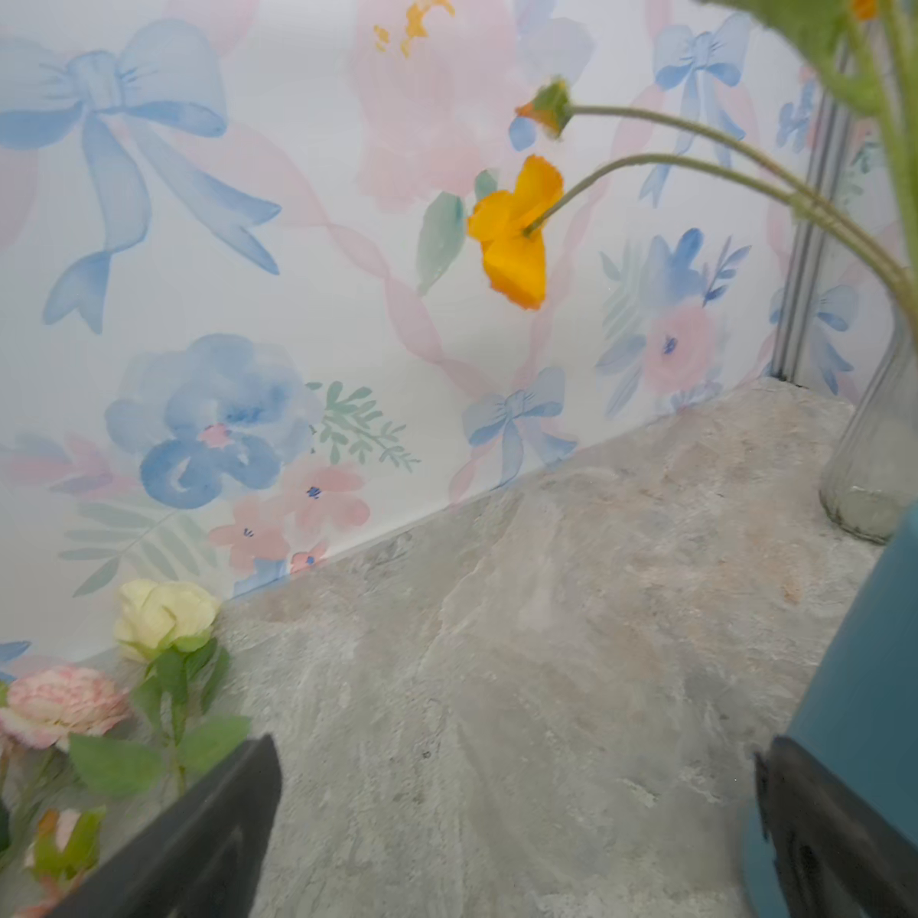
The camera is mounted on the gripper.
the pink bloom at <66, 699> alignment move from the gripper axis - 289 mm to the left, 185 mm down
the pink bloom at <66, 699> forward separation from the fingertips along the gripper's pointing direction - 177 mm
